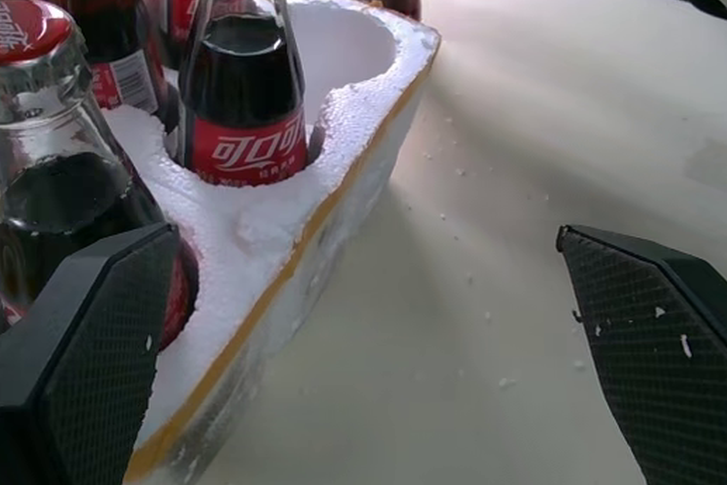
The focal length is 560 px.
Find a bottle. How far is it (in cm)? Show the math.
Position in the image: (242, 135)
Endpoints: (190, 37), (293, 37)
Size in the image = 293 − 190 = 103 px
Real size ≈ 3.6 cm
Distance from the camera = focal length × real size / size in the image = 560 × 3.6 / 103 = 19.6 cm
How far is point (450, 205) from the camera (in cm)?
33.3
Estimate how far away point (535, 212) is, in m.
0.34
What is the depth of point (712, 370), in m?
0.06
